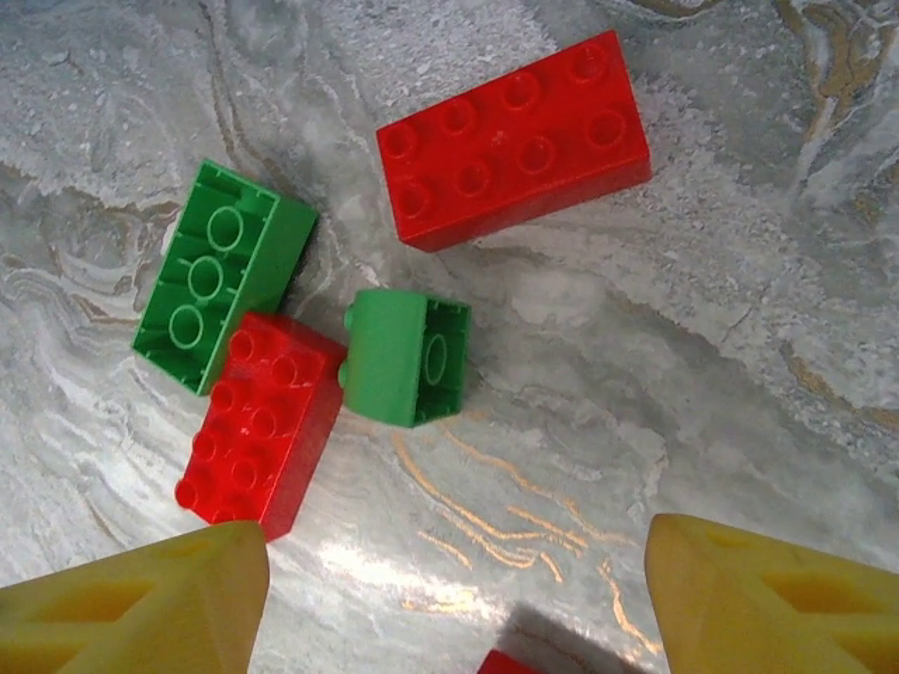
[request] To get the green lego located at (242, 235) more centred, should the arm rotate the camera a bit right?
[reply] no
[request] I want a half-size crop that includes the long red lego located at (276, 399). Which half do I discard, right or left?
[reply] right
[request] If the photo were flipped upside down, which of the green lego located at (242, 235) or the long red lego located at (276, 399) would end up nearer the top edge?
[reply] the long red lego
